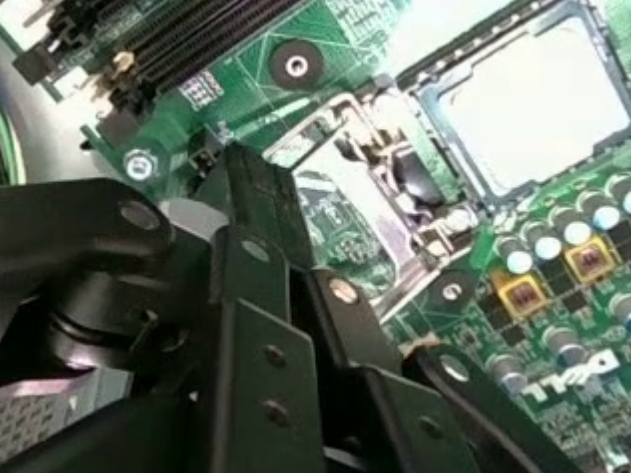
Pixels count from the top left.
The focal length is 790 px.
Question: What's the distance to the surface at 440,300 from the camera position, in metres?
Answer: I'd say 0.219 m.

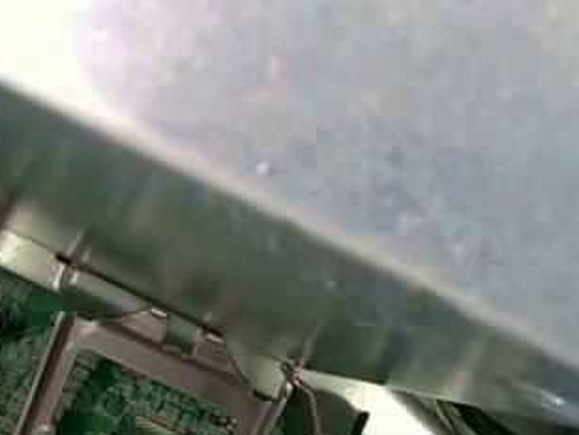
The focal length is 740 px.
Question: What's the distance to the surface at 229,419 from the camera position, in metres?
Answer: I'd say 0.169 m.

